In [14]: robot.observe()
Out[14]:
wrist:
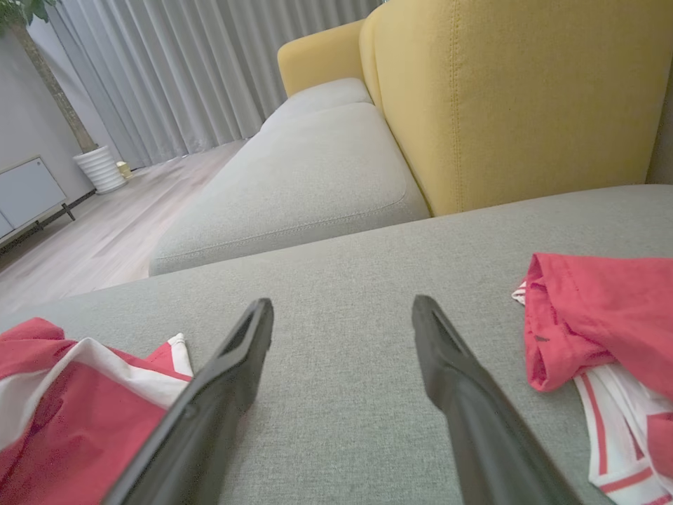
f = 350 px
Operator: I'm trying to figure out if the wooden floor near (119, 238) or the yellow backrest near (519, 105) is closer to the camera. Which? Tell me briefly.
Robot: The yellow backrest, it seems.
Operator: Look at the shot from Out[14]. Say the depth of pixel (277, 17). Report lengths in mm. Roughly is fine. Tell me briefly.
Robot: 3261 mm or so.
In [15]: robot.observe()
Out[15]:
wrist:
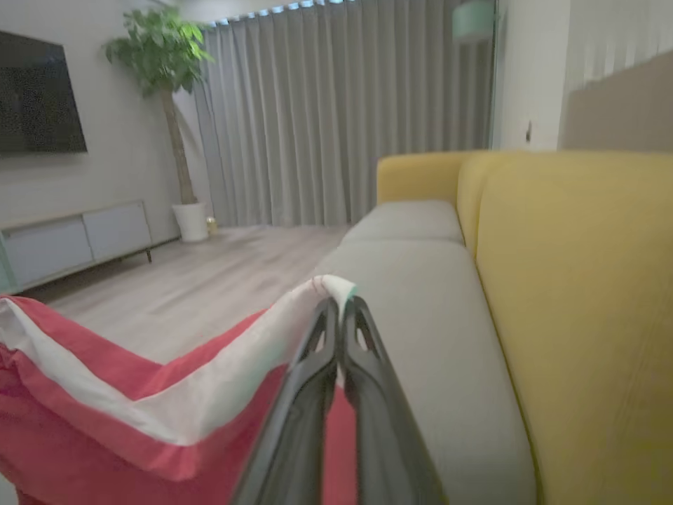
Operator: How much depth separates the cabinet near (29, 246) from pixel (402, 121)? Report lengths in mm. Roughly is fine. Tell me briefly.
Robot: Roughly 1500 mm.
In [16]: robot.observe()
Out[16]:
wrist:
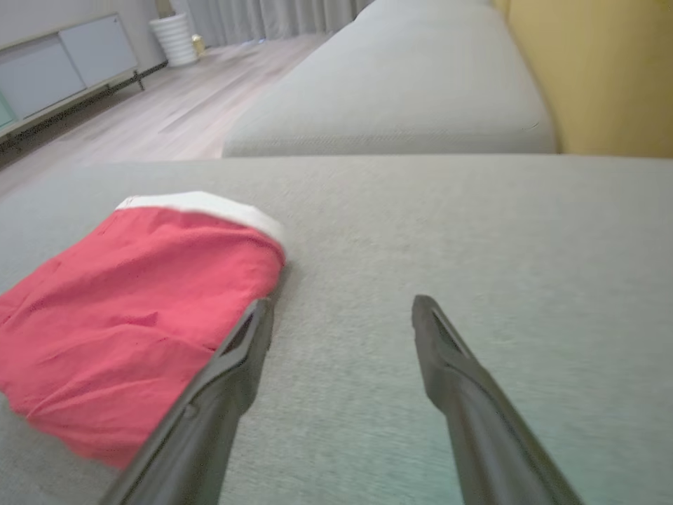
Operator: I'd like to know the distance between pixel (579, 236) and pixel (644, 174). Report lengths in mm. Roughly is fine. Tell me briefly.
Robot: About 131 mm.
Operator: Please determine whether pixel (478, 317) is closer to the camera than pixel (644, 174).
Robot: Yes
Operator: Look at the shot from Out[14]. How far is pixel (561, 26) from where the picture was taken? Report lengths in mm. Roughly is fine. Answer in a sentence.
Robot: It's about 413 mm away.
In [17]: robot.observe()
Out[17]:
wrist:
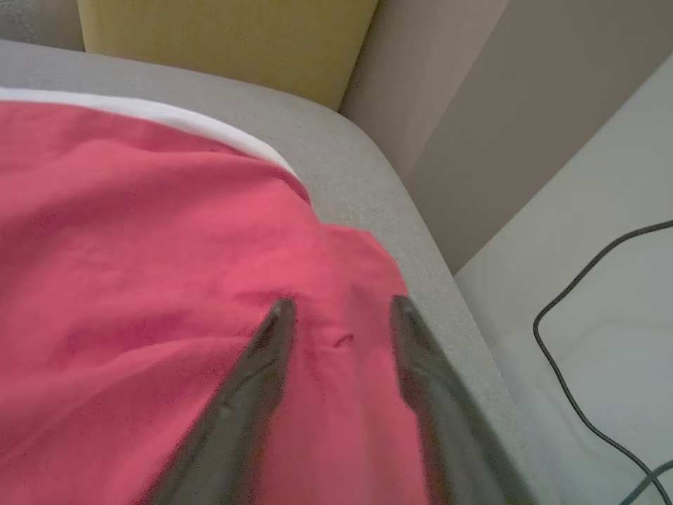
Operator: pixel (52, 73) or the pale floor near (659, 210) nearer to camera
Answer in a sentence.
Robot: Pixel (52, 73) sits closer.
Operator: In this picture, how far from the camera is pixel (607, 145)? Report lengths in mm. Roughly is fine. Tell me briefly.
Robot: 424 mm.
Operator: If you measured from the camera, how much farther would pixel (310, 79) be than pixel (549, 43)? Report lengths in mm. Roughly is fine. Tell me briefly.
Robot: About 122 mm.
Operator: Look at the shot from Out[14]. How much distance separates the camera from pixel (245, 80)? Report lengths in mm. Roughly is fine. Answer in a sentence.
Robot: It's about 3502 mm away.
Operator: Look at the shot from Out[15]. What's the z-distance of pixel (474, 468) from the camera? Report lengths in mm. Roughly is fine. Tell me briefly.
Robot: Maybe 414 mm.
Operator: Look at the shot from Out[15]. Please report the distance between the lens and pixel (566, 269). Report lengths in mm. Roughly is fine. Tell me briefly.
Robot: Maybe 442 mm.
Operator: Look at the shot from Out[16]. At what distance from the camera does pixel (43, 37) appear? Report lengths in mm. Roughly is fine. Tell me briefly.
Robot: About 1924 mm.
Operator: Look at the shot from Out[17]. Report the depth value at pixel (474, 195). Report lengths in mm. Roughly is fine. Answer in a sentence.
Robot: The depth is 456 mm.
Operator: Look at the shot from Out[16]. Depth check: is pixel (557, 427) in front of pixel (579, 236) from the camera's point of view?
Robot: Yes
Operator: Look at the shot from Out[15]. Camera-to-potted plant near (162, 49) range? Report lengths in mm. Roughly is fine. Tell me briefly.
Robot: Looks like 2889 mm.
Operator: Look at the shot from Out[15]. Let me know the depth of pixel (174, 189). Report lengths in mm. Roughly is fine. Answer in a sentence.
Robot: It's 3470 mm away.
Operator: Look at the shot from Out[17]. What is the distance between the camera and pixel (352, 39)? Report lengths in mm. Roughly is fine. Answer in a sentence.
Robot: It's about 417 mm away.
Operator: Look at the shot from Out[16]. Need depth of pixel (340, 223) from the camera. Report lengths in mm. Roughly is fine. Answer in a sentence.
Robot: It's roughly 281 mm from the lens.
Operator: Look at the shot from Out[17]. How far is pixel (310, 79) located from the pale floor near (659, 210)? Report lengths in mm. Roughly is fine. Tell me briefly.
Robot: About 419 mm, straight-line.
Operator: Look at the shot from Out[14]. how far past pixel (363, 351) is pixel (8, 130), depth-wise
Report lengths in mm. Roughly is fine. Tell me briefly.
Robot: Something like 2321 mm.
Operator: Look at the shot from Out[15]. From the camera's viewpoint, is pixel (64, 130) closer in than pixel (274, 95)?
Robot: Yes
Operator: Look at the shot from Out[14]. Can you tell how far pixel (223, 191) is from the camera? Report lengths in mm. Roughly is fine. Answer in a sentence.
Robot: It's 801 mm away.
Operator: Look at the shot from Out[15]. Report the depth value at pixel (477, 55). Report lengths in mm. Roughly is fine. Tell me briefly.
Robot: 3142 mm.
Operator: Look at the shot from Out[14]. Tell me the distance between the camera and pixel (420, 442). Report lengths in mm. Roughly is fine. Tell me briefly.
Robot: Approximately 191 mm.
